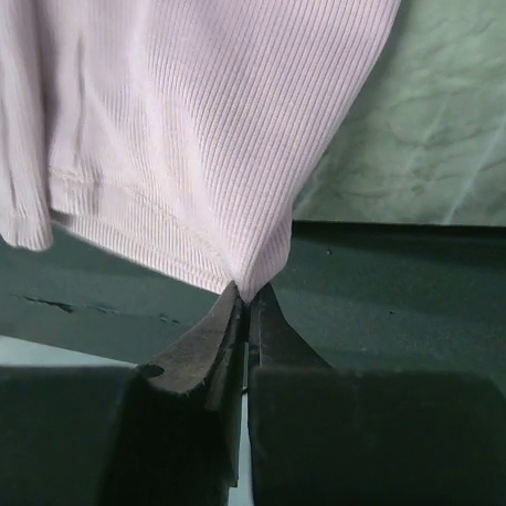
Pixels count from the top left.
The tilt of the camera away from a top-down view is 48°.
